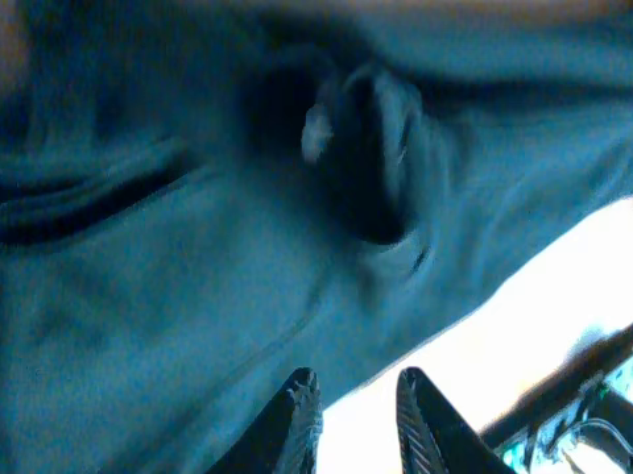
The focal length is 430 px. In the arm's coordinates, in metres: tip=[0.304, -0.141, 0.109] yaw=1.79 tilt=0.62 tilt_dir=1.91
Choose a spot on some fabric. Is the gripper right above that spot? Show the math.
Fabric: at (176, 263)
Spot straight below the gripper: (195, 225)
Gap right in the image ≈ -0.011 m
Gap up in the image ≈ -0.015 m
Image right, in the arm's axes = (cos(yaw), sin(yaw)) = (cos(1.79), sin(1.79)) = (-0.217, 0.976)
Image up, in the arm's axes = (-sin(yaw), cos(yaw)) = (-0.976, -0.217)
Move = gap right * image right + gap up * image up = -0.011 * (-0.217, 0.976) + (-0.015) * (-0.976, -0.217) = (0.017, -0.007) m
Target = tip + move = (0.304, -0.141) + (0.017, -0.007) = (0.321, -0.148) m
Distance to move = sqrt(0.017^2 + (-0.007)^2) = 0.018 m
Lined up (within 0.02 m)? 0.018 < 0.02, so yes
